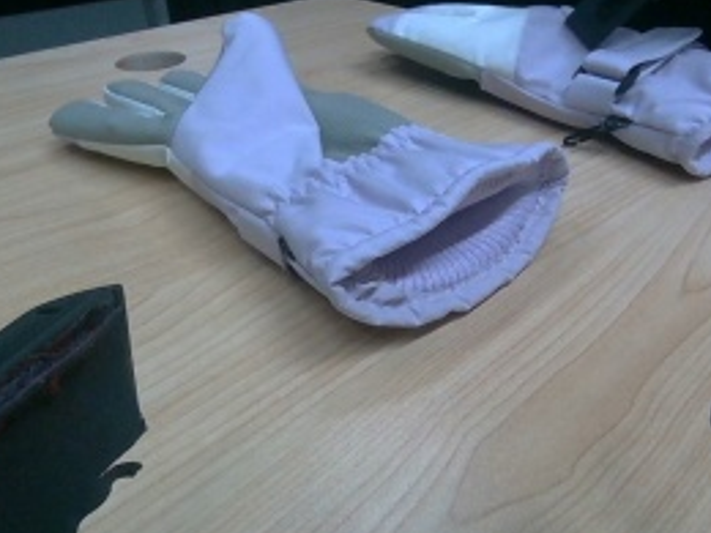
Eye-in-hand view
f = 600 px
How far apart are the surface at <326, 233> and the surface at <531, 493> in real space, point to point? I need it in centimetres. 9.5cm.
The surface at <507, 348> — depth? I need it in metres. 0.188m.
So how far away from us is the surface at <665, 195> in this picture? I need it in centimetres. 26.7cm.
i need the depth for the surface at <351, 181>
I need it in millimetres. 217mm.
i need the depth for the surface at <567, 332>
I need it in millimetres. 193mm.
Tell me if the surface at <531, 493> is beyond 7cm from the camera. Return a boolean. True
